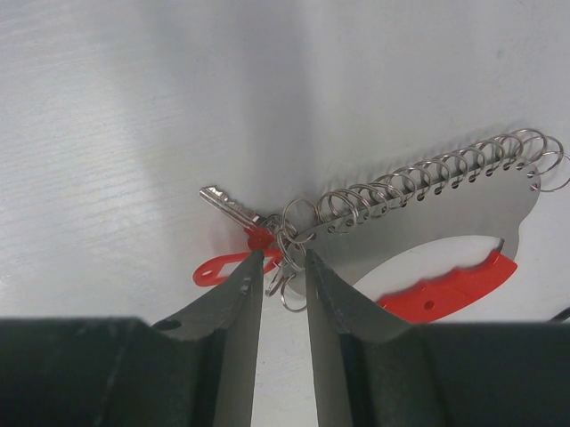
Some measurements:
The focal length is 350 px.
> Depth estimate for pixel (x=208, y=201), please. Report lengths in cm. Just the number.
16.6
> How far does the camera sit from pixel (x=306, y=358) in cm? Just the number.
21.2
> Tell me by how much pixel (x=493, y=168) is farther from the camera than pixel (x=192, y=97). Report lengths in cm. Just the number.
3.6
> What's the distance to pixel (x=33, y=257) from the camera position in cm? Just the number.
16.3
